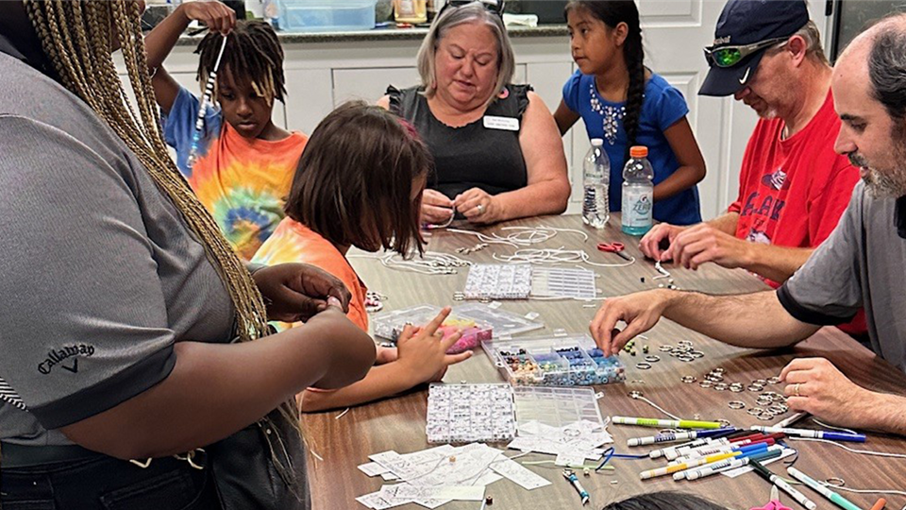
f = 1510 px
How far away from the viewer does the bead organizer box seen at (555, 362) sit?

It's about 2.27 m away.

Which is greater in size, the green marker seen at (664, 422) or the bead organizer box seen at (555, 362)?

The bead organizer box is bigger.

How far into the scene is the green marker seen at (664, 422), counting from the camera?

Roughly 2.07 m from the viewpoint.

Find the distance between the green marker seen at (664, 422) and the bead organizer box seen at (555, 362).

Around 0.26 m, point to point.

